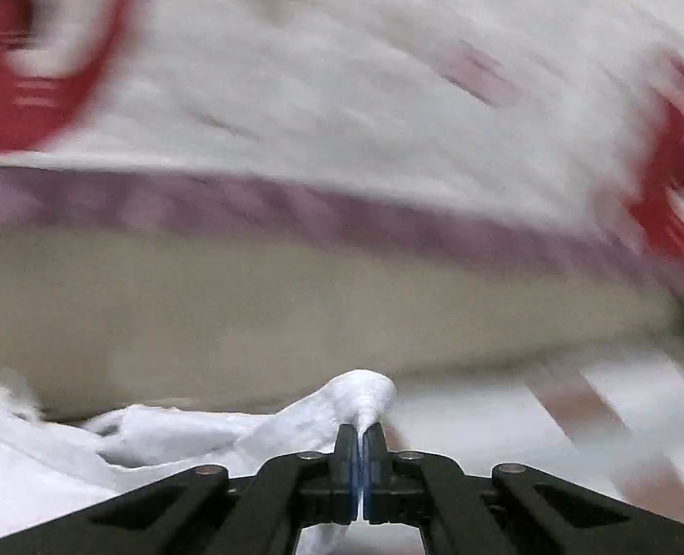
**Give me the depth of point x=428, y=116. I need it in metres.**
That's 0.329 m.

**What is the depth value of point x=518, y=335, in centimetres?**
It's about 42.7 cm away.

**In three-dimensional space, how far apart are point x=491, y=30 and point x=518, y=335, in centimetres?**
About 28.1 cm.

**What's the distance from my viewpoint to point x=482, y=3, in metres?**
0.306 m, roughly.

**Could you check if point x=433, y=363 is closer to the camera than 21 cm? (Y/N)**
N

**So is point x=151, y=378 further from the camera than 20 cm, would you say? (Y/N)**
Y

